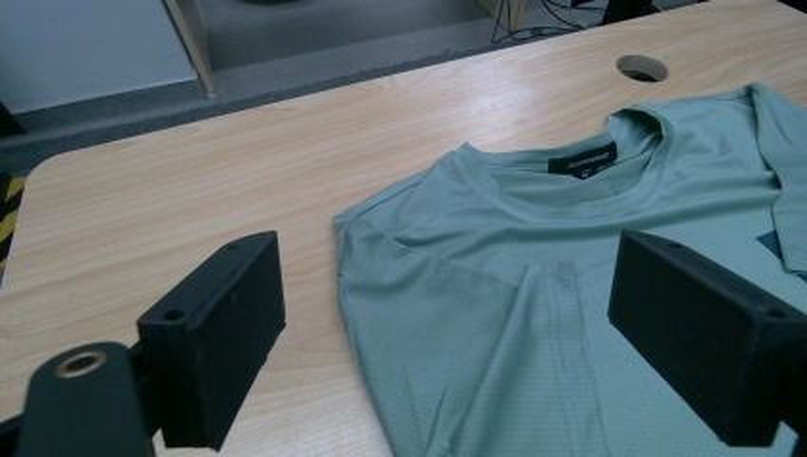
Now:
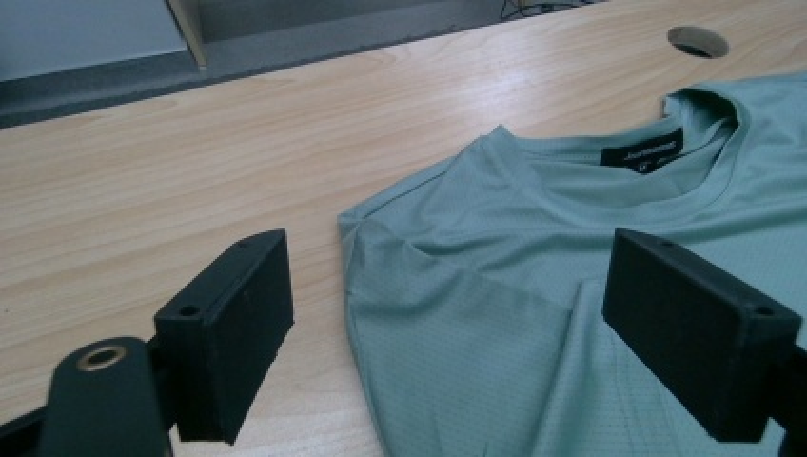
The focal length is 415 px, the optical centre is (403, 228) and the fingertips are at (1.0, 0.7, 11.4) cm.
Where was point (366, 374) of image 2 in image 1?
[353, 334]
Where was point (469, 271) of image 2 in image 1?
[436, 257]
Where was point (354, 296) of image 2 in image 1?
[345, 277]
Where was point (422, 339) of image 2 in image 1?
[398, 310]
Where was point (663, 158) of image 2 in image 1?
[602, 166]
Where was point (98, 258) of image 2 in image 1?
[141, 254]
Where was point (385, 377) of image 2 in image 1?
[368, 337]
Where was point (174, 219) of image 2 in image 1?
[200, 223]
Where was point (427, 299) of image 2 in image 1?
[402, 279]
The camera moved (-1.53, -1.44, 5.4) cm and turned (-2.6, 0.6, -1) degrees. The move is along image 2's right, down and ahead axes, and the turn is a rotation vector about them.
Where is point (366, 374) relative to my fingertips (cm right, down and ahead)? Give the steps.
Match in image 1: (353, 334)
Lens distortion: small
With the camera's turn undone = (353, 334) rotated by (2.6, -0.6, 1) degrees = (347, 313)
Shift in y = 313 - 374 = -61 px
Pixels from centre = 313 - 228 = 85 px
Depth = (focal length × move down - pixels from centre × move ahead) / shift = (415 × (-1.44) - 85 × 5.4) / (-61) = (-597.6 - 459) / (-61) = -1056.6 / (-61) = 17.3 cm
Right of the camera = (x - centre x) × depth / focal length = (366 - 403) × 17.3 / 415 = -1.5 cm
Down from the camera = (y - centre y) × depth / focal length = (374 - 228) × 17.3 / 415 = 6.1 cm
Offset = (right, down, depth) - fingertips = (-1.5, 6.1, 17.3) - (1.0, 0.7, 11.4) = (-2.5, 5.4, 5.9) cm
Between the fingers? no
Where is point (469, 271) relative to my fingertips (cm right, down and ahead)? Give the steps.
Match in image 1: (436, 257)
Lens distortion: small
With the camera's turn undone = (436, 257) rotated by (2.6, -0.6, 1) degrees = (431, 239)
Shift in x = 431 - 469 = -38 px
Pixels from centre = 431 - 403 = 28 px
Depth = (focal length × move right - pixels from centre × move ahead) / shift = (415 × (-1.53) - 28 × 5.4) / (-38) = (-634.95 - 151.2) / (-38) = -786.15 / (-38) = 20.7 cm
Right of the camera = (x - centre x) × depth / focal length = (469 - 403) × 20.7 / 415 = 3.3 cm
Down from the camera = (y - centre y) × depth / focal length = (271 - 228) × 20.7 / 415 = 2.1 cm
Offset = (right, down, depth) - fingertips = (3.3, 2.1, 20.7) - (1.0, 0.7, 11.4) = (2.3, 1.4, 9.3) cm
Between the fingers? no
